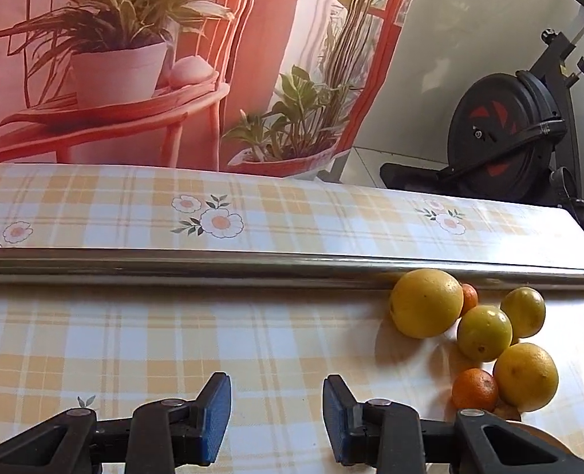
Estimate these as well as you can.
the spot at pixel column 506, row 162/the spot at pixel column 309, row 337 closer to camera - The spot at pixel column 309, row 337
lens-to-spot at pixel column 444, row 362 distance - 12.6 inches
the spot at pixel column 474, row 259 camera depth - 17.1 inches
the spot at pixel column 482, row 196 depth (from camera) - 50.6 inches
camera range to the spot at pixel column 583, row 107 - 45.2 inches
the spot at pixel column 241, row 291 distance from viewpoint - 12.6 inches
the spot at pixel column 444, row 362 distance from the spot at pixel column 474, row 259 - 6.2 inches
